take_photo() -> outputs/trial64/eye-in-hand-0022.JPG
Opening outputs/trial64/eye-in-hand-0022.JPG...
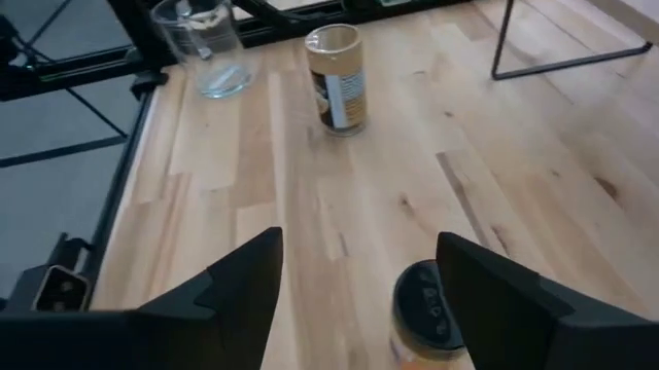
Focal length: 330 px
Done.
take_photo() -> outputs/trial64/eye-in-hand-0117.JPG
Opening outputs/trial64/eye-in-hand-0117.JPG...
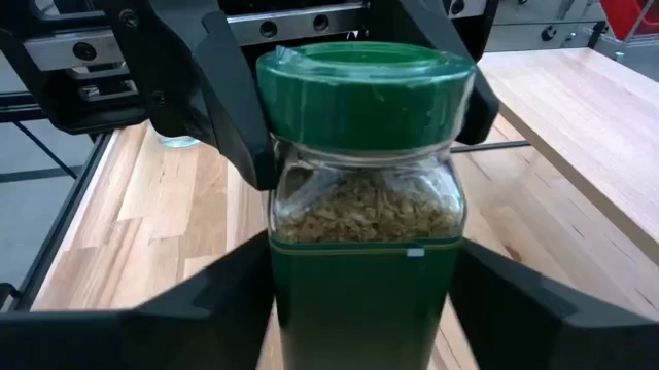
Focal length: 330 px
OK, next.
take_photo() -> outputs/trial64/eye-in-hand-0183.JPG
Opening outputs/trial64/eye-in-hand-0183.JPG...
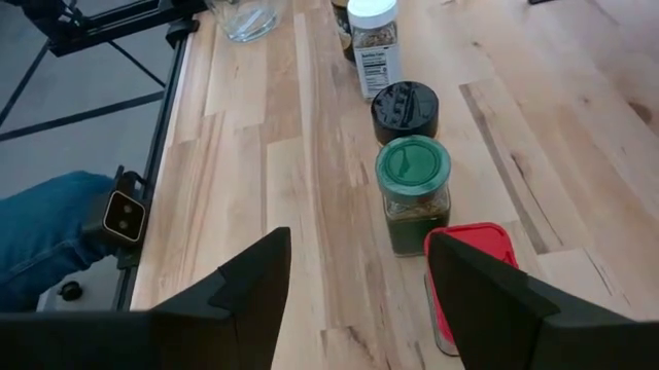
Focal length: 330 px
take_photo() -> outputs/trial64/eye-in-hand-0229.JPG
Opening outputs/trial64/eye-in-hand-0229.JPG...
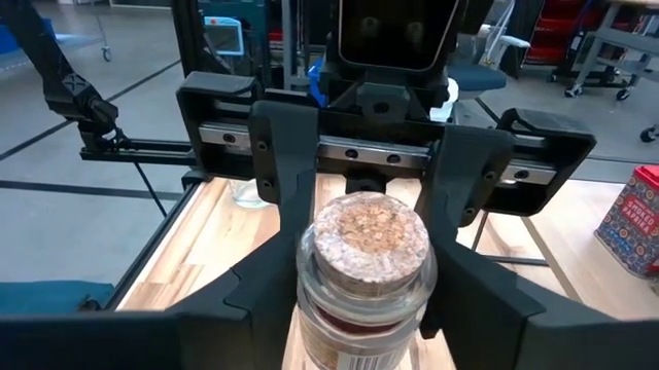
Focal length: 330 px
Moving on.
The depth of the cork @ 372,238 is 8.6 cm.
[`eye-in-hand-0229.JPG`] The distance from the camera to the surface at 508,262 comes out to 51.0 cm.
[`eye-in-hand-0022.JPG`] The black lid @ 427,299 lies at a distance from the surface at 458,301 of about 7.7 cm.
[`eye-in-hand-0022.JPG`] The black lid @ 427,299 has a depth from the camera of 16.5 cm.
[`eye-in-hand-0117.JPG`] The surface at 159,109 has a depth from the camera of 11.3 cm.
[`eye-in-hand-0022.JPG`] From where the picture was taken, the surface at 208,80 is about 47.5 cm away.
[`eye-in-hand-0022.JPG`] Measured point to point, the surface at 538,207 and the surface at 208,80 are 43.9 cm apart.
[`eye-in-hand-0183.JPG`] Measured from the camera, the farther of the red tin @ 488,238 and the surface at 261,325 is the red tin @ 488,238.
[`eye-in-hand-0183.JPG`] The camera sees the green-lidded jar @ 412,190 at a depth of 19.2 cm.
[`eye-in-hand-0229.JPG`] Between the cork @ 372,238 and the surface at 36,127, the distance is 348.1 cm.
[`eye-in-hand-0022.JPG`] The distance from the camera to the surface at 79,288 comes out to 29.9 cm.
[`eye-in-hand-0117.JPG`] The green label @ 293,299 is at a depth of 7.8 cm.
